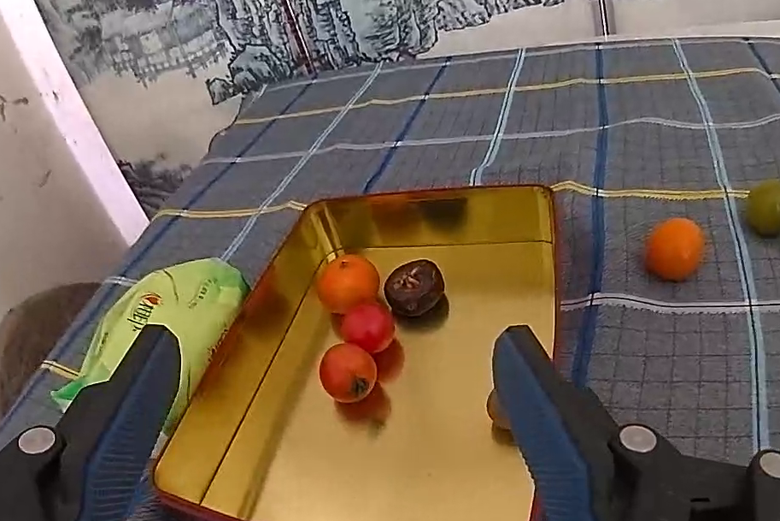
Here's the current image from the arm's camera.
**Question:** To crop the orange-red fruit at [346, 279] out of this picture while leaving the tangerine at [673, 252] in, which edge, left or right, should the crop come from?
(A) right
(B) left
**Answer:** B

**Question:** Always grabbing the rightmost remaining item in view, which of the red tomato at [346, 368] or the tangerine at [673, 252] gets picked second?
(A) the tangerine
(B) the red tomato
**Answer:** B

